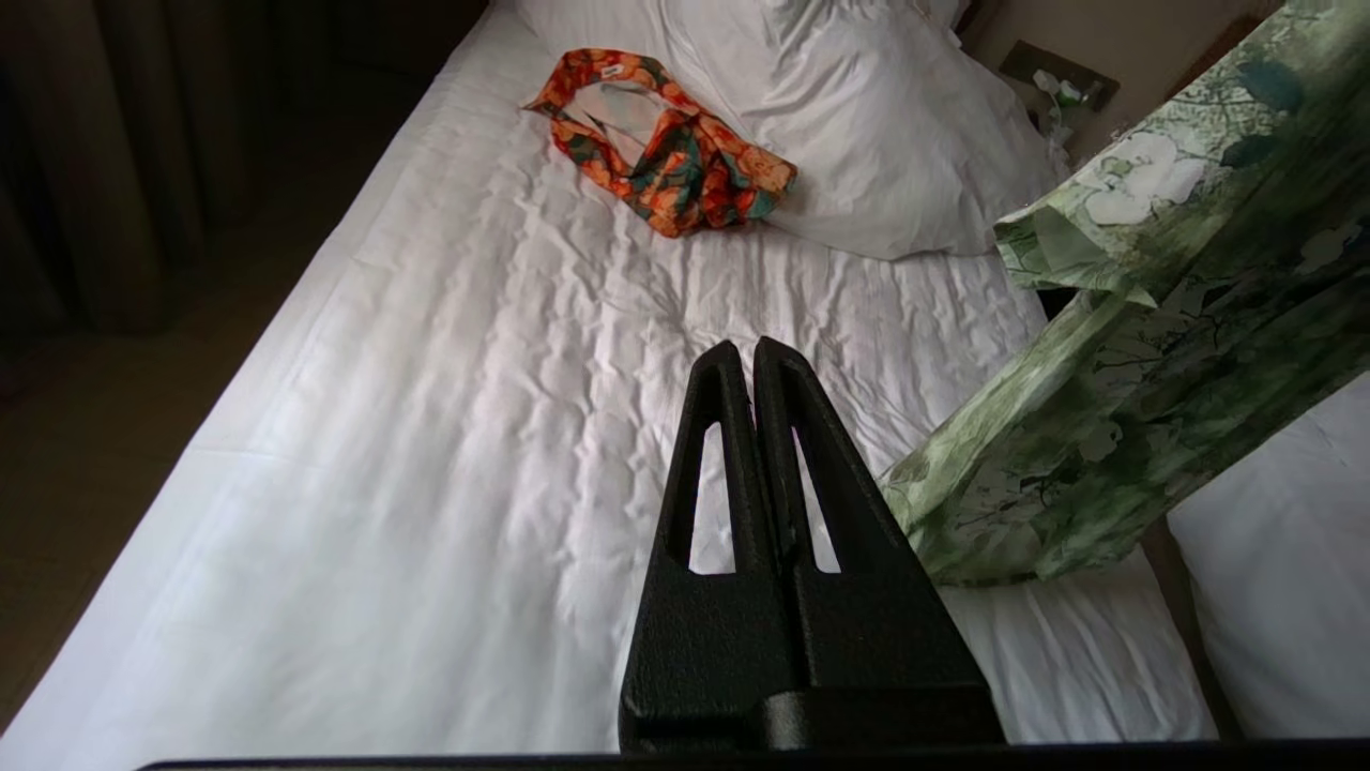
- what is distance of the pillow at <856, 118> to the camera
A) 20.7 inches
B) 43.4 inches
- B)
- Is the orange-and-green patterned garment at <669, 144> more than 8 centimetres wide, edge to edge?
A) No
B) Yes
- B)
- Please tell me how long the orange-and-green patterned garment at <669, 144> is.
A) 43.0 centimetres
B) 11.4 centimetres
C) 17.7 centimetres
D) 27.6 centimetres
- A)
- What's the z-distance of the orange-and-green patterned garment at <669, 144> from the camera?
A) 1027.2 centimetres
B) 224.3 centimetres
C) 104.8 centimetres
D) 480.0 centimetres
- C)
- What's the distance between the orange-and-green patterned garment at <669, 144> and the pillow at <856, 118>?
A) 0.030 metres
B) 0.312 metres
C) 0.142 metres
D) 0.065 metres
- B)
